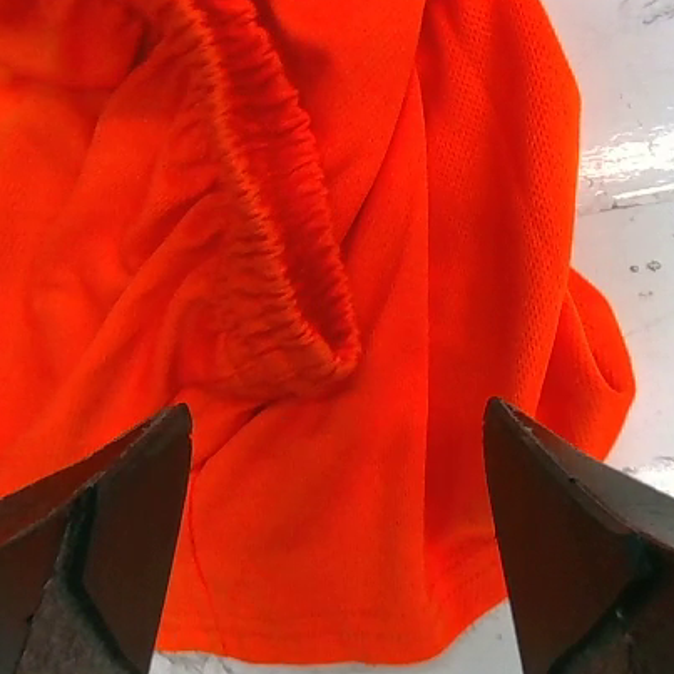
- forward fingertip travel left to the fabric near x=243, y=194: 0.06 m
- the fabric near x=243, y=194 horizontal side vs hand: left
